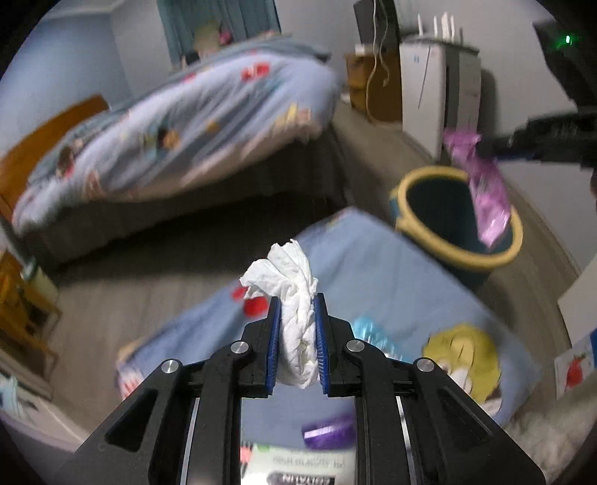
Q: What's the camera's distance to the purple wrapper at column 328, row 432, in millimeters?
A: Around 168 mm.
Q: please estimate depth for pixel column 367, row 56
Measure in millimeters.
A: Depth: 986 mm.
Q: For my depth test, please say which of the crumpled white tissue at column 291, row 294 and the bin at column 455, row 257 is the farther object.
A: The bin.
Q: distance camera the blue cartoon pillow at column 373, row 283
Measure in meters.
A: About 0.303 m.
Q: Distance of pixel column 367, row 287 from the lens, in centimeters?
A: Roughly 30.0 cm.
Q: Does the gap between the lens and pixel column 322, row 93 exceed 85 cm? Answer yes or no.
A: No
